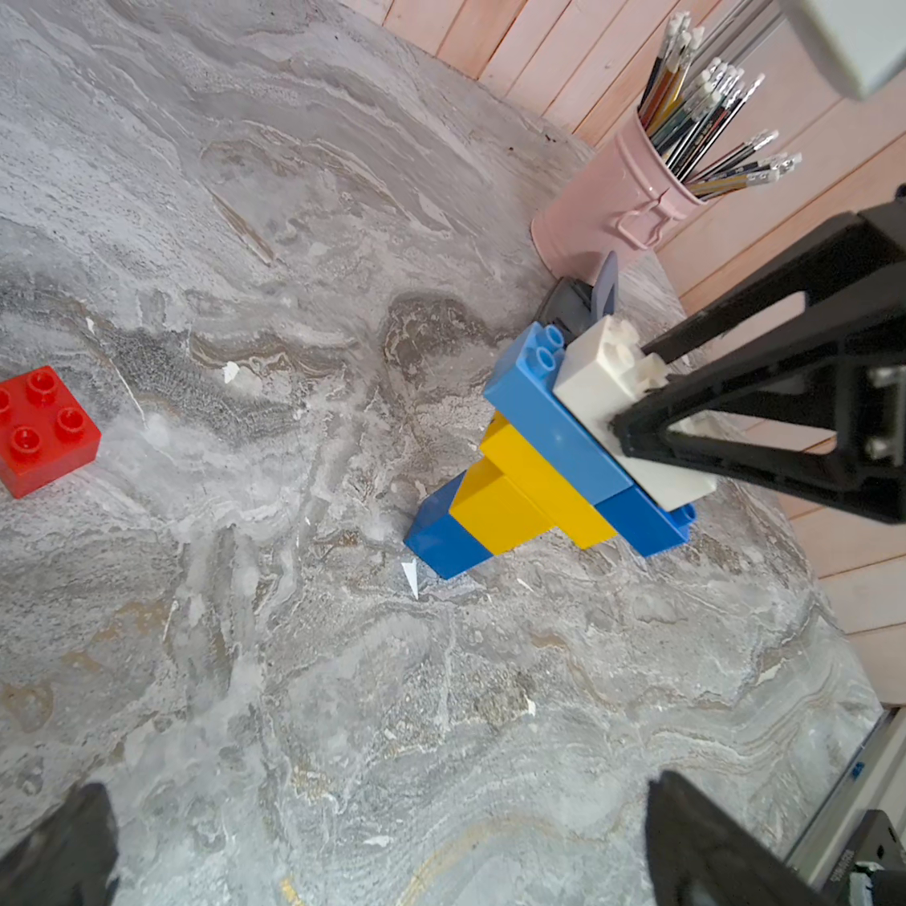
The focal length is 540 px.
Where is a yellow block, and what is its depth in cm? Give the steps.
Pixel: (509, 453)
Endpoints: (487, 430), (600, 543)
Apparent span = sqrt((600 - 487)**2 + (543 - 430)**2) = 160 px
Real span ~ 6.1 cm
Depth = focal length * real span / apparent span = 540 * 6.1 / 160 = 20.6 cm
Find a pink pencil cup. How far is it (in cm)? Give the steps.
Pixel: (622, 198)
Endpoints: (576, 175), (643, 253)
Apparent span = sqrt((643 - 576)**2 + (253 - 175)**2) = 103 px
Real span ~ 8.3 cm
Depth = focal length * real span / apparent span = 540 * 8.3 / 103 = 43.5 cm
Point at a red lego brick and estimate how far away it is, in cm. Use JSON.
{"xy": [28, 426], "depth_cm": 18.1}
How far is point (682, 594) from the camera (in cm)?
40.7
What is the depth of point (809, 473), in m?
0.157
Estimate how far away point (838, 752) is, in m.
0.449
